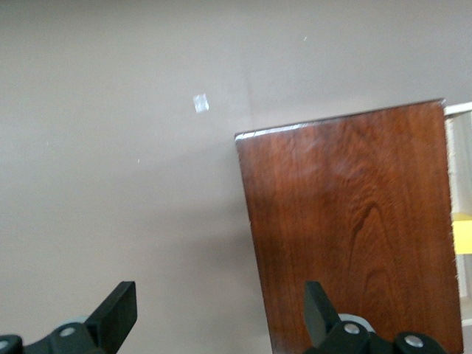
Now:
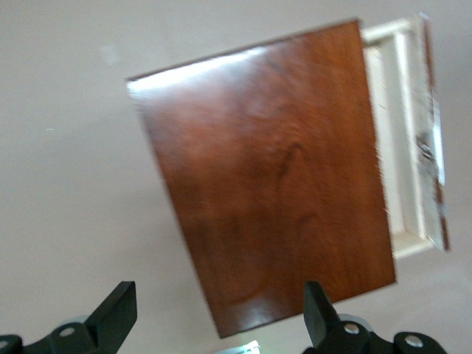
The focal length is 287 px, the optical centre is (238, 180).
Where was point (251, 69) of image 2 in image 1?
[339, 134]
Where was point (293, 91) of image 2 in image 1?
[375, 157]
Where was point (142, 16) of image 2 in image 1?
[232, 73]
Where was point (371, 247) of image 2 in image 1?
[438, 311]
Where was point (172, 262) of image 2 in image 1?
[225, 294]
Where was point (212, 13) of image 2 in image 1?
[292, 74]
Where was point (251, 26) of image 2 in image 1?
[326, 88]
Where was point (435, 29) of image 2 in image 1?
out of view
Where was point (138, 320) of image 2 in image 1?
[184, 347]
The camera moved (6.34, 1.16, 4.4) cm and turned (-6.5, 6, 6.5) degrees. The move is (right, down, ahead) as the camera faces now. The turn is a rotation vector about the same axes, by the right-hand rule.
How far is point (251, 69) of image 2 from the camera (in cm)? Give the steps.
Match in image 1: (339, 134)
Lens distortion: small
Without the rotation = (339, 134) rotated by (6.5, -6, -6.5) degrees = (301, 92)
Disparity in x = 301 − 251 = 50 px
Pixels from centre = 301 − 238 = 63 px
Depth = (focal length × move right − pixels from centre × move ahead) ÷ disparity = (287 × 6.34 − 63 × 4.4) ÷ 50 = (1819.58 − 277.2) ÷ 50 = 1542.38 ÷ 50 = 30.8 cm
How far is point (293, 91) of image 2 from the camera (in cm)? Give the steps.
Match in image 1: (375, 157)
Lens distortion: small
Without the rotation = (375, 157) rotated by (6.5, -6, -6.5) degrees = (337, 112)
Disparity in x = 337 − 293 = 44 px
Pixels from centre = 337 − 238 = 99 px
Depth = (focal length × move right − pixels from centre × move ahead) ÷ disparity = (287 × 6.34 − 99 × 4.4) ÷ 44 = (1819.58 − 435.6) ÷ 44 = 1383.98 ÷ 44 = 31.5 cm
